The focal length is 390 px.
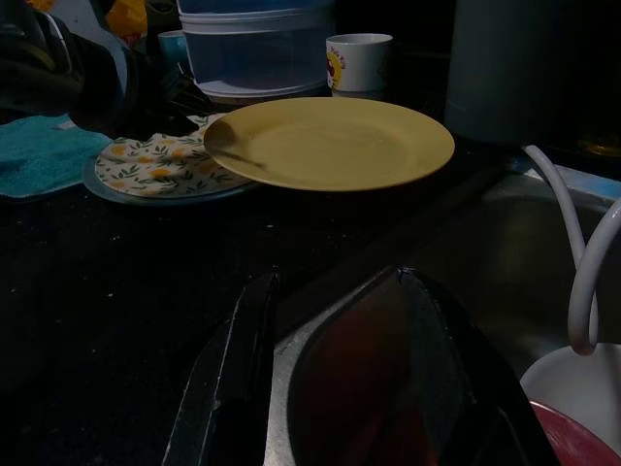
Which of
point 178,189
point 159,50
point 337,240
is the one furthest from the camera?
point 159,50

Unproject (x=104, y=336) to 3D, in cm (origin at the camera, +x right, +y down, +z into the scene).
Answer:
(-11.1, 6.2, 21.1)

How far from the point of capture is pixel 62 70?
224 millimetres

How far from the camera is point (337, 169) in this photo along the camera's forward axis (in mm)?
322

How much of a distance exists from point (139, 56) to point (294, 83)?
11.66 inches

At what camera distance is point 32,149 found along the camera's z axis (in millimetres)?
444

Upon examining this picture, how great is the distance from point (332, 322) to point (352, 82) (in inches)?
13.15

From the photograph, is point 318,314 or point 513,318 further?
point 513,318

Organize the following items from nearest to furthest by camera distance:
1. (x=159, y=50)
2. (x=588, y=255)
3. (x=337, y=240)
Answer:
(x=588, y=255) → (x=337, y=240) → (x=159, y=50)

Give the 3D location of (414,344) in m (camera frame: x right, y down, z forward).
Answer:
(0.026, 0.029, 0.093)

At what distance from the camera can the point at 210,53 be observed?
0.554 metres

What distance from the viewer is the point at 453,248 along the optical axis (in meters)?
0.344

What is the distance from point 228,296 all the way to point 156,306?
0.138 ft

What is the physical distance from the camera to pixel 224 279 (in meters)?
0.248

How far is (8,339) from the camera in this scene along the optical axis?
213mm

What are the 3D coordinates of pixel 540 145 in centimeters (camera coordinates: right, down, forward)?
(22.9, -7.6, 37.8)

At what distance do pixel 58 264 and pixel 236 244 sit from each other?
0.404 ft

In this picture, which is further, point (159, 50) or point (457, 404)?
point (159, 50)

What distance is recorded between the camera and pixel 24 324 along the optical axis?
22.2 centimetres

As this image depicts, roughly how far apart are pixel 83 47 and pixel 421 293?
25.9 cm

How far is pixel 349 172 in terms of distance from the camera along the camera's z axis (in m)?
0.316

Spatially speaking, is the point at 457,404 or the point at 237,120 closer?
the point at 457,404

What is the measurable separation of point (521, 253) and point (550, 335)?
9.5 cm
